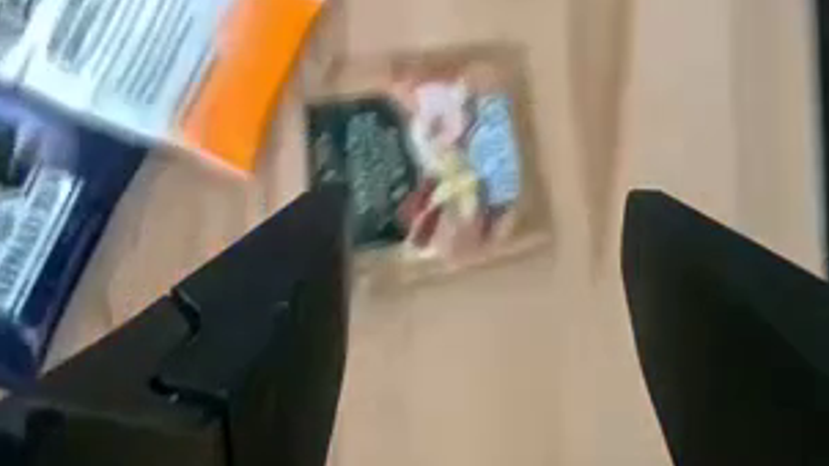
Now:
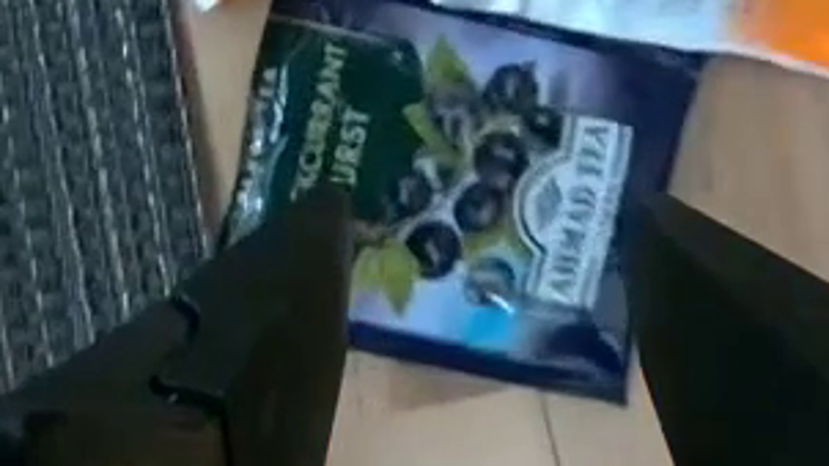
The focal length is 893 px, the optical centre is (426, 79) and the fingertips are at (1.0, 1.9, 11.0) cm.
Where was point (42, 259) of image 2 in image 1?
out of view
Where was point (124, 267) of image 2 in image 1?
out of view
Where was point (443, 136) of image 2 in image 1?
out of view
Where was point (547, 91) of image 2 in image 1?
[23, 142]
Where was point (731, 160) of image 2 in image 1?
[154, 221]
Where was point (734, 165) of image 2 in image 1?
[155, 225]
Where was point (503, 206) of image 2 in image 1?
out of view
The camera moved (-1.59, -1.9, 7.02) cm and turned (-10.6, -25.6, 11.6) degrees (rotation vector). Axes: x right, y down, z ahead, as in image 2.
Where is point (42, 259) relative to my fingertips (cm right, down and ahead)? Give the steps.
Match in image 1: out of view, so can't triangulate
Depth ≈ 14.7 cm
Right of the camera = (x - centre x) × depth / focal length = (42 - 426) × 14.7 / 893 = -6.3 cm
Down from the camera = (y - centre y) × depth / focal length = (259 - 79) × 14.7 / 893 = 3.0 cm
Offset = (right, down, depth) - fingertips = (-6.3, 3.0, 14.7) - (1.0, 1.9, 11.0) = (-7.3, 1.1, 3.7) cm
Between the fingers? no
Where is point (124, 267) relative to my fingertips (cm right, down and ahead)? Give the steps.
Match in image 1: out of view, so can't triangulate
Depth ≈ 14.8 cm
Right of the camera = (x - centre x) × depth / focal length = (124 - 426) × 14.8 / 893 = -5.0 cm
Down from the camera = (y - centre y) × depth / focal length = (267 - 79) × 14.8 / 893 = 3.1 cm
Offset = (right, down, depth) - fingertips = (-5.0, 3.1, 14.8) - (1.0, 1.9, 11.0) = (-6.0, 1.2, 3.8) cm
Between the fingers? no
